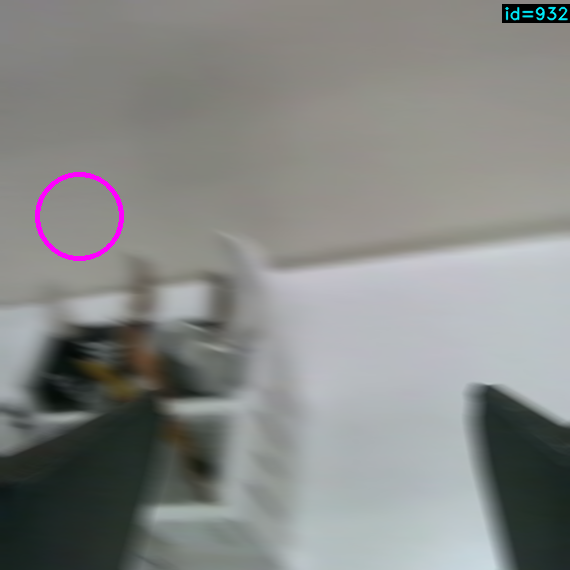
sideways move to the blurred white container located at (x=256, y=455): left 0.056 metres
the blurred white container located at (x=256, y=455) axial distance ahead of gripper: 0.109 metres
